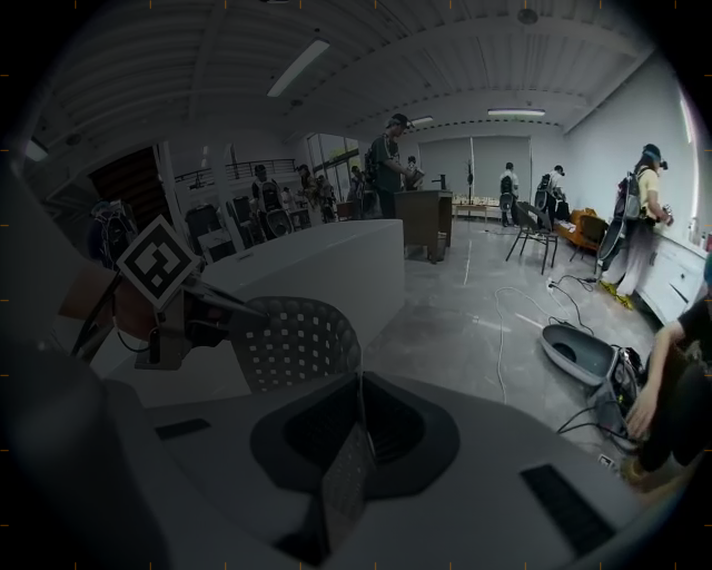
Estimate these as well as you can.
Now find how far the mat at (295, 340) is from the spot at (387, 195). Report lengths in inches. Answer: It comes to 75.1 inches.
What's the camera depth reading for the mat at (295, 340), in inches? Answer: The depth is 9.5 inches.
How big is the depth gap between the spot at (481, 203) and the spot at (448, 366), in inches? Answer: About 130.1 inches further away.
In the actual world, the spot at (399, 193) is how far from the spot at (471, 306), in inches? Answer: Around 50.3 inches.
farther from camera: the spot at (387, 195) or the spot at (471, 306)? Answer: It would be the spot at (387, 195).
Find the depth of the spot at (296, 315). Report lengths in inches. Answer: 9.4 inches or so.
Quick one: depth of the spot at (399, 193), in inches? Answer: About 61.6 inches from the camera.
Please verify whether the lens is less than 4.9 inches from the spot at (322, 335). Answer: nope
